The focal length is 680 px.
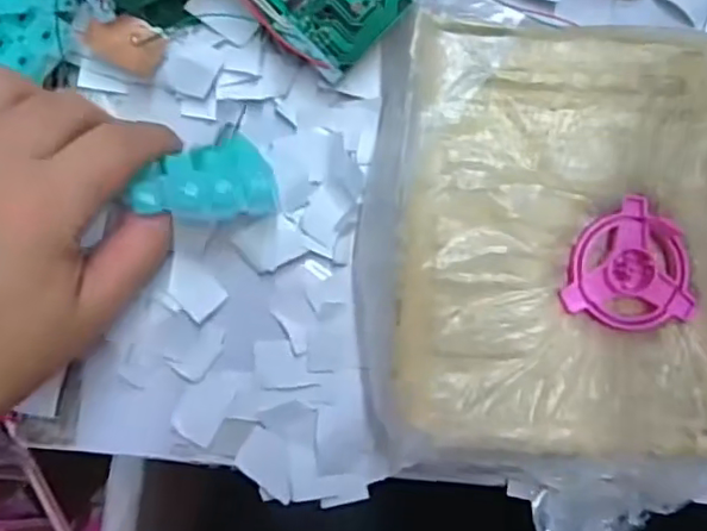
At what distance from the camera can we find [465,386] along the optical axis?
27.9 centimetres

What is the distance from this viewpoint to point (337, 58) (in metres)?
0.281

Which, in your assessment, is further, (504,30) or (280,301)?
(280,301)

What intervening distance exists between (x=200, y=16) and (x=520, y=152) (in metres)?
0.150

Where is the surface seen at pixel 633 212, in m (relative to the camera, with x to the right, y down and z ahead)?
(0.120, -0.023, 0.276)

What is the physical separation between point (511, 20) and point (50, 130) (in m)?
0.182

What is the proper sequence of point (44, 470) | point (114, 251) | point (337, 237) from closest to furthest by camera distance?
point (114, 251)
point (337, 237)
point (44, 470)

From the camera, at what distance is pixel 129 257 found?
10.34 inches

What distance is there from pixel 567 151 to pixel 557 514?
145 millimetres

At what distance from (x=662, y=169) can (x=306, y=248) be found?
0.517 ft

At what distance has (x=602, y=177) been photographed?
0.273 m

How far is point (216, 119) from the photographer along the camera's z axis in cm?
30.6

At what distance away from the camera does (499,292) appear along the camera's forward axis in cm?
28.0

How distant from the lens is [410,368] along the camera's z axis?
0.921 feet

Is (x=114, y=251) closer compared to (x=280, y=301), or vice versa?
(x=114, y=251)

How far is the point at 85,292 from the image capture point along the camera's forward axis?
9.84 inches

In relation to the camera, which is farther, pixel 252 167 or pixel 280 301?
pixel 280 301

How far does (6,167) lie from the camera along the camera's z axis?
0.227 m

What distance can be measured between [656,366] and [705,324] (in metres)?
0.027

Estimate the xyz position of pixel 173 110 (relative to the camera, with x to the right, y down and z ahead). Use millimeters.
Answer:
(-80, -72, 310)

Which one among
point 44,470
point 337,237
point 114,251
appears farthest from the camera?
point 44,470

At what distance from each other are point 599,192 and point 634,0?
0.099 m

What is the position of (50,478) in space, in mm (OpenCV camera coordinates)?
(-246, 170, 621)
